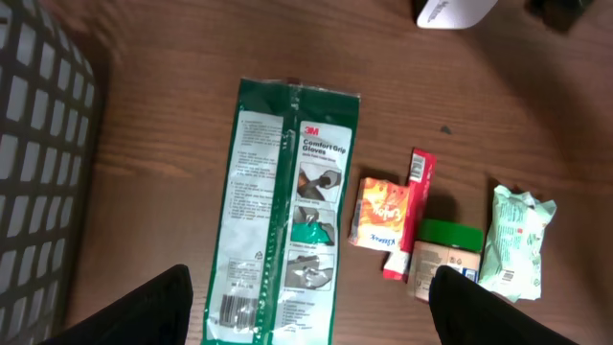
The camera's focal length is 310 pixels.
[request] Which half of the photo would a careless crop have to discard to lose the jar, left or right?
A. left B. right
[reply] B. right
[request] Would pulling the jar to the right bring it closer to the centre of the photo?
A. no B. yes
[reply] A. no
